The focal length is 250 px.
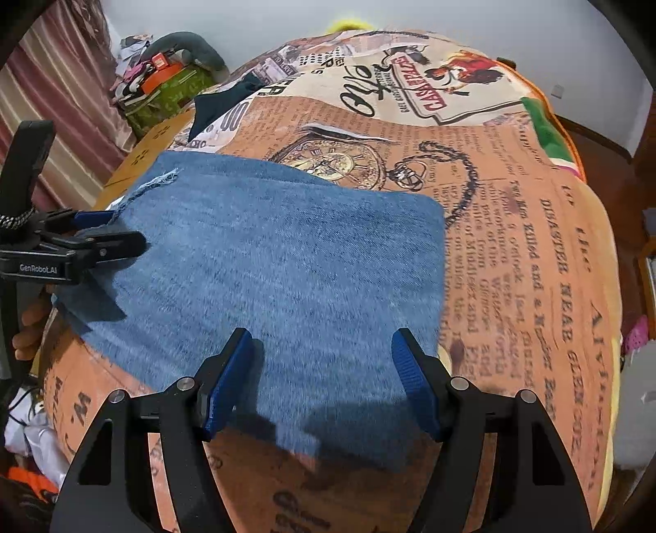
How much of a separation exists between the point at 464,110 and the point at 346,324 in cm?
35.5

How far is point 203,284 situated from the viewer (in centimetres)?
14.1

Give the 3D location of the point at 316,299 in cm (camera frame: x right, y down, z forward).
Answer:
(-0.2, 1.5, 13.8)

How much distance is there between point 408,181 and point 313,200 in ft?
0.362

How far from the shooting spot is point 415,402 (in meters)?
0.079

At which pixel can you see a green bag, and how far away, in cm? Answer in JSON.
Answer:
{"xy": [164, 94], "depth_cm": 103.2}

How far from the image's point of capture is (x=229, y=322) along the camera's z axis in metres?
0.129

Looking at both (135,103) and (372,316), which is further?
(135,103)

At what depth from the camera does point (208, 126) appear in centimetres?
31.9

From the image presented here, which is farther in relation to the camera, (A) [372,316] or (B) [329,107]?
(B) [329,107]

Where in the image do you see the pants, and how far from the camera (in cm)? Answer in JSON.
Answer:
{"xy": [287, 267], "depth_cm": 15.1}

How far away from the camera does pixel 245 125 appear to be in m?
0.312

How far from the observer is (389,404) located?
101 mm

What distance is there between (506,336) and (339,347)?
0.093 meters

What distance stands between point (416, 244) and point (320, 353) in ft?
0.287

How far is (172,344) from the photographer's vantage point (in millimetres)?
117

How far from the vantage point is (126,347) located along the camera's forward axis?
11.1cm

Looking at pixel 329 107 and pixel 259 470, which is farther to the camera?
pixel 329 107

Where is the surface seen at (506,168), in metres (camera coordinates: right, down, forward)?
(0.168, -0.093, 0.169)
